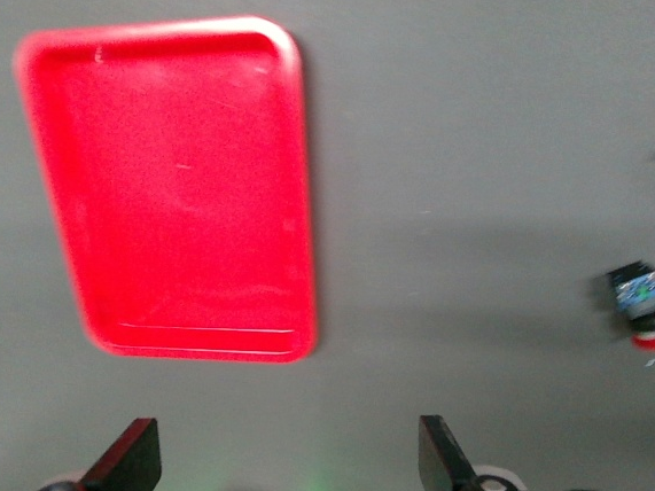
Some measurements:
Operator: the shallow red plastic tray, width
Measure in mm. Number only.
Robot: 266
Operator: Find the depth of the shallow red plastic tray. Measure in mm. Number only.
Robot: 435
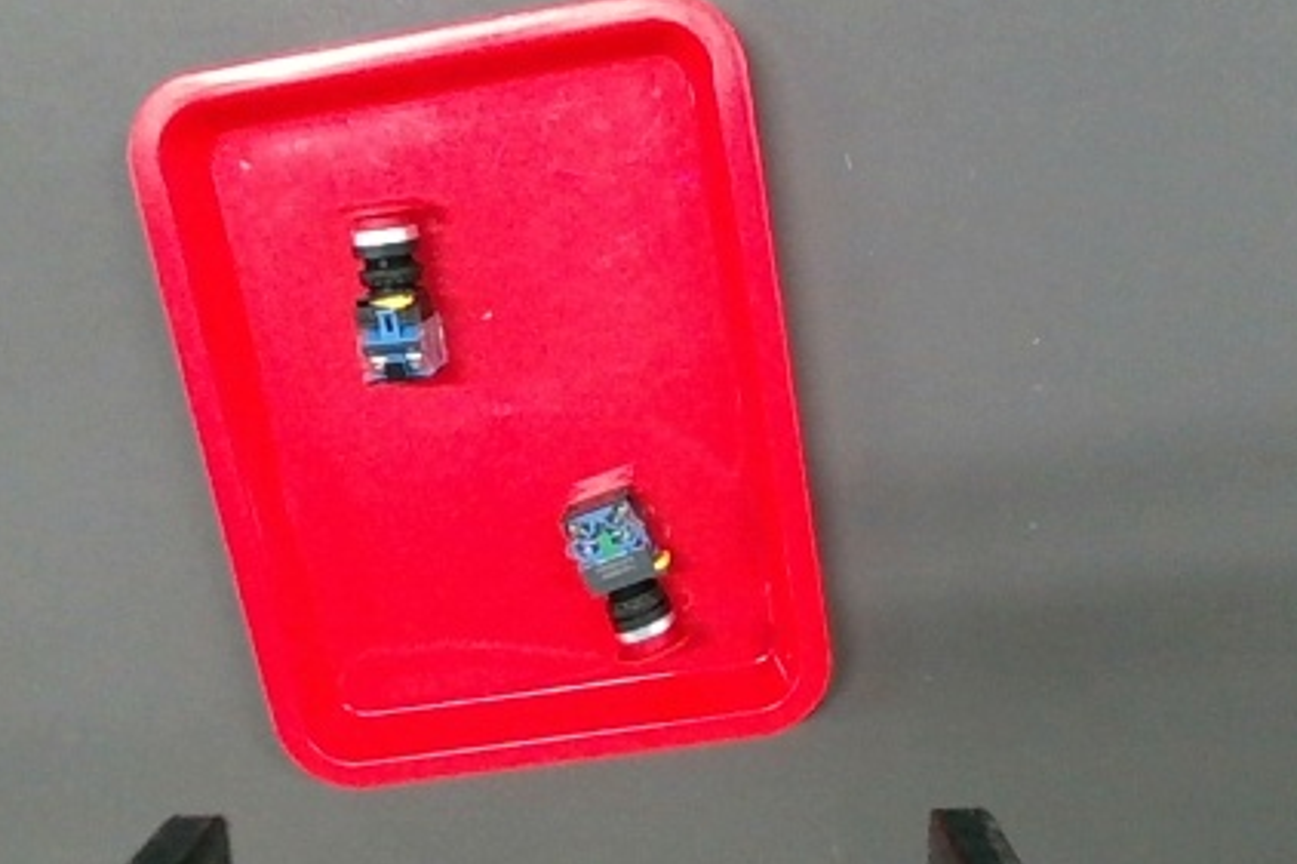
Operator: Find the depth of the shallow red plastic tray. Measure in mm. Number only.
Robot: 523
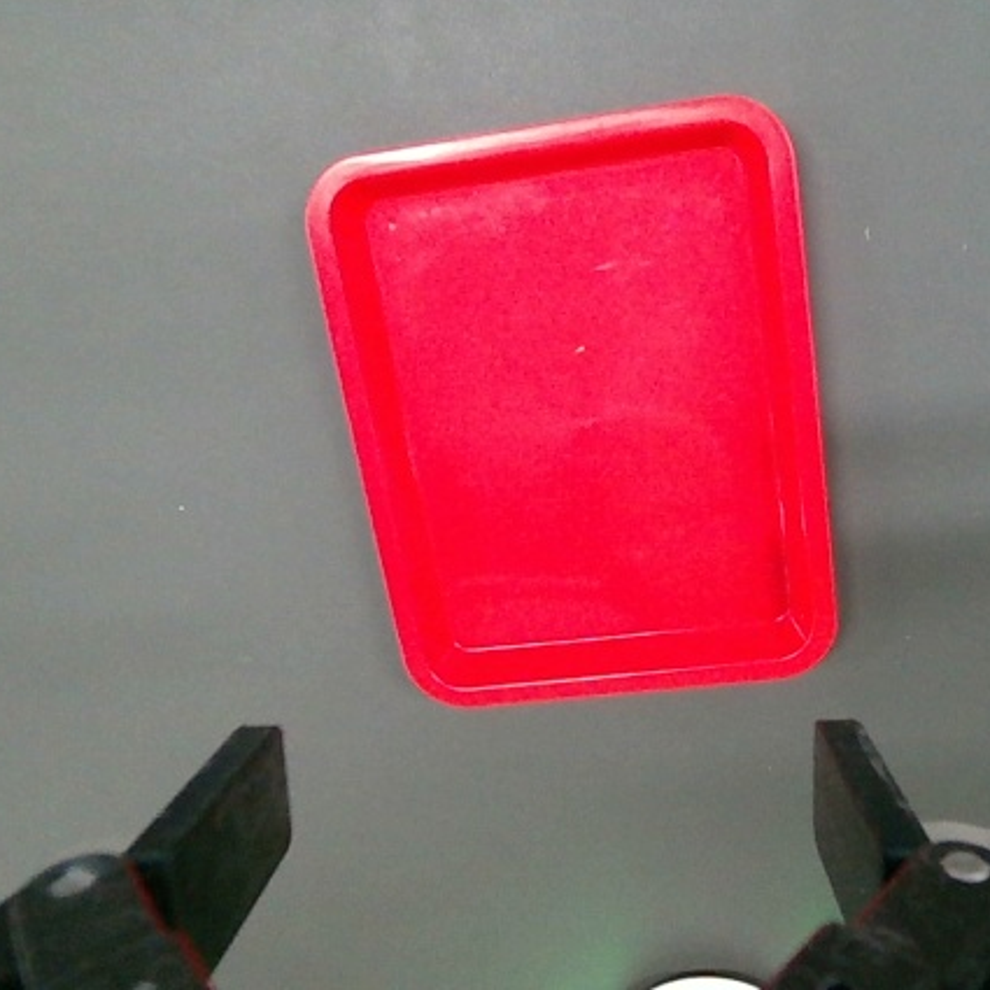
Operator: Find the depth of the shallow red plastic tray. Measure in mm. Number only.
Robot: 522
